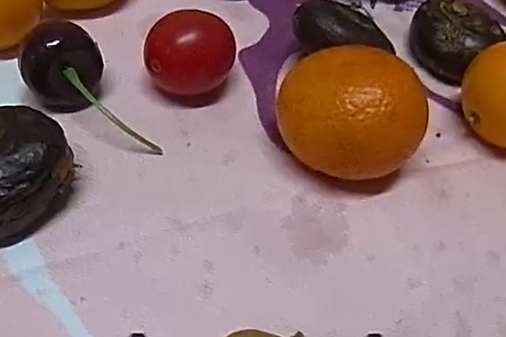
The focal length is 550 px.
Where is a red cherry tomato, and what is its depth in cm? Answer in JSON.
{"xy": [189, 49], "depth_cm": 16.3}
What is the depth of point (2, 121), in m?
0.139
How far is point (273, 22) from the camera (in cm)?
20.7
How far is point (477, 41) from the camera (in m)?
0.186
